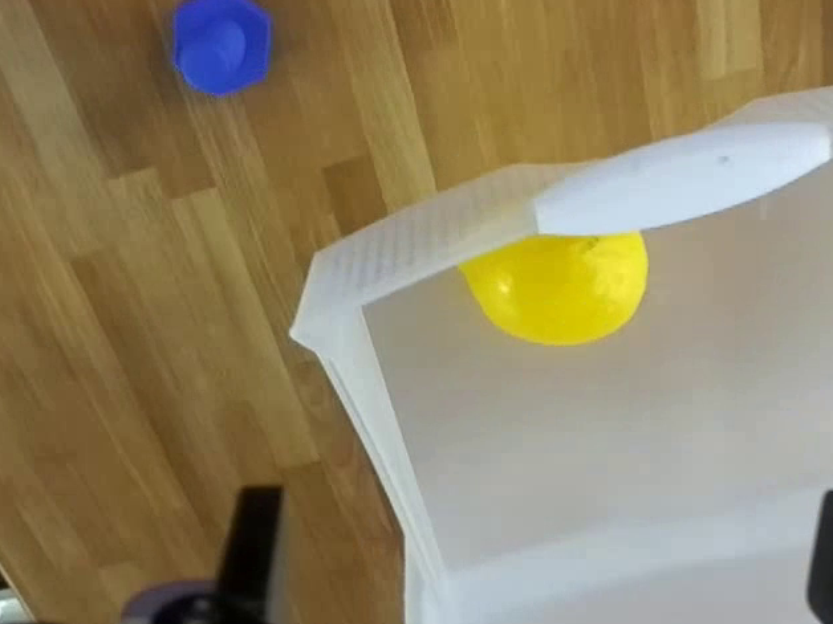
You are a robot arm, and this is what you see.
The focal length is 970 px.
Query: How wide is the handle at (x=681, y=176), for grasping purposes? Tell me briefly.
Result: Something like 2.4 centimeters.
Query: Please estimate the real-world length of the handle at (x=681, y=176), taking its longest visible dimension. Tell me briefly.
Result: Estimated 8.6 centimeters.
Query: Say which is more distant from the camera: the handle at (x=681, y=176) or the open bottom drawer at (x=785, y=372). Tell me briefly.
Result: My answer is the open bottom drawer.
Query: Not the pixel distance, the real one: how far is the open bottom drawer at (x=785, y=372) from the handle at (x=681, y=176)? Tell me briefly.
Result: They're about 14.6 centimeters apart.
